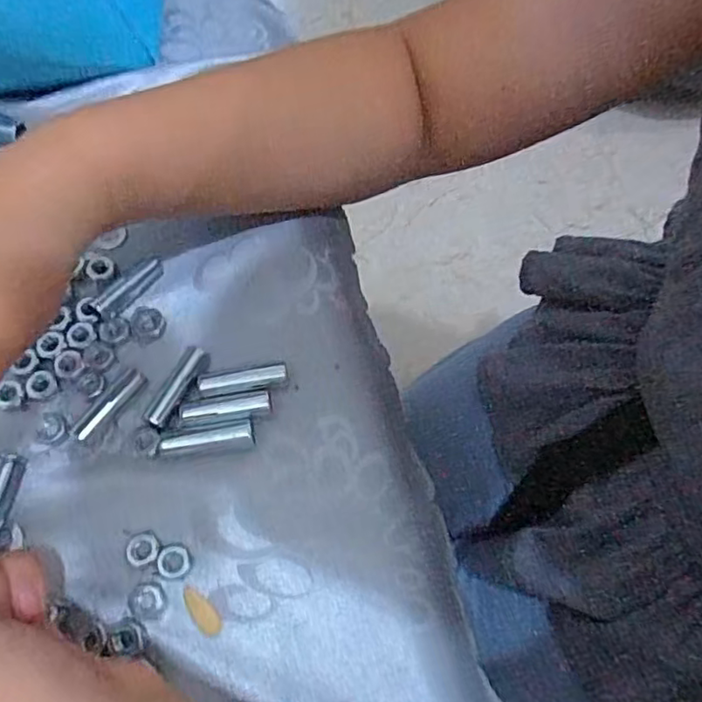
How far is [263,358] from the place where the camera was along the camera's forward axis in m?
0.284

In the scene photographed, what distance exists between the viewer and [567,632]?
403 millimetres

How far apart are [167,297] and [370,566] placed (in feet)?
0.508

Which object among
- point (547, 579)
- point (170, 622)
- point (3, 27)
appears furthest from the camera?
point (547, 579)

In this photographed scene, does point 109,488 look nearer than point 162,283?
Yes

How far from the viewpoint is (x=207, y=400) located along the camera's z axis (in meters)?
0.269

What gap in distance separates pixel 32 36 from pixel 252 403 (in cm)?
20.7

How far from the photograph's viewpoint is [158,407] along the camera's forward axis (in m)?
0.269

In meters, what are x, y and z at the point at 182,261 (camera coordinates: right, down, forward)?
(-0.083, -0.044, 0.303)

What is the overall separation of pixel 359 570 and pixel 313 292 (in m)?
0.131

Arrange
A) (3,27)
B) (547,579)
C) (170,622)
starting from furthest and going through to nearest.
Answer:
1. (547,579)
2. (3,27)
3. (170,622)

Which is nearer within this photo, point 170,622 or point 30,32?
point 170,622

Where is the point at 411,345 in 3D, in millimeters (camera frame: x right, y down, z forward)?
(114, -11, 1160)

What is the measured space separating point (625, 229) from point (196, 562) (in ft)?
3.849

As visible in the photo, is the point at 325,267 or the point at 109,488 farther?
the point at 325,267

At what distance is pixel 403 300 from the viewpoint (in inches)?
45.59

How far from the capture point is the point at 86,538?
254 millimetres

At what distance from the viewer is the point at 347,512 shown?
0.864 feet

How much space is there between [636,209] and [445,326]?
435 millimetres

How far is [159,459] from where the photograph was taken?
0.871 feet

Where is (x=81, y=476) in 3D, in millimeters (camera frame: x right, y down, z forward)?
(-115, 53, 262)

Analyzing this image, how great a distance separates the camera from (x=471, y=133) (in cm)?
32.6

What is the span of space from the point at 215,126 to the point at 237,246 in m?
0.068
